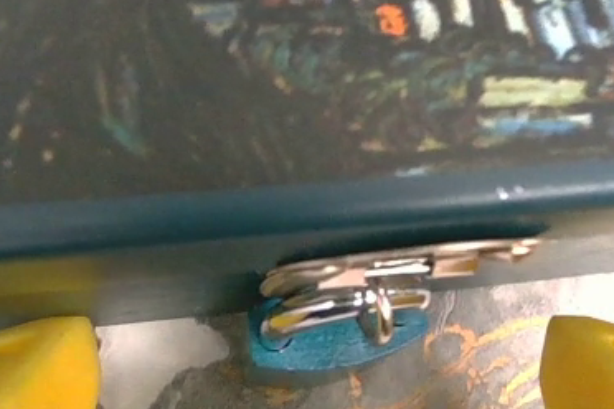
What would it take, sideways and vertically, for the arm to point at the padlock at pixel (322, 347)? Answer in a sentence.
Answer: Correction is 0.0 centimetres right and 0.2 centimetres up.
